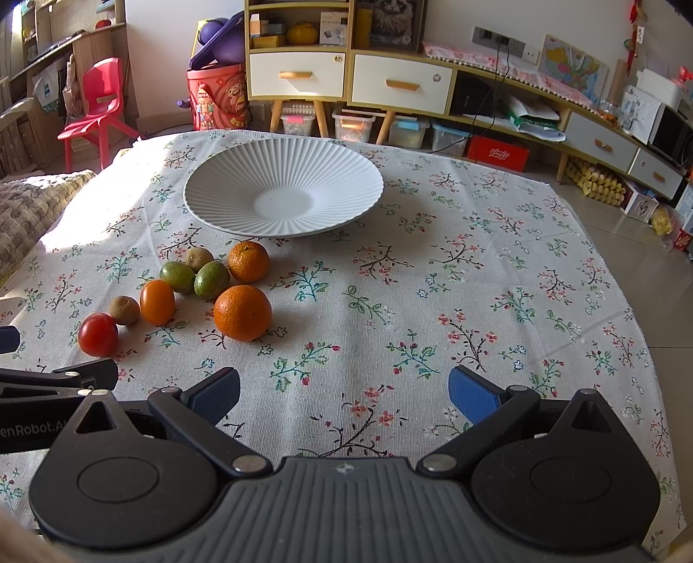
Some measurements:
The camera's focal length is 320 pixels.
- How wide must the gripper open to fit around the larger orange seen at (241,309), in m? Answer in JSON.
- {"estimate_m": 0.042}
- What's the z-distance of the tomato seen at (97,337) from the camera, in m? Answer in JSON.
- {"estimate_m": 0.194}
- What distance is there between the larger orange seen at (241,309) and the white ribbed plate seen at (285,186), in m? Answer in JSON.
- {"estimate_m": 0.206}
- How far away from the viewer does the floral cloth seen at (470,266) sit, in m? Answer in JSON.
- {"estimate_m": 0.308}
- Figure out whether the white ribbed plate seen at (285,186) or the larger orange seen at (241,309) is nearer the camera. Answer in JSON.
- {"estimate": "larger orange"}
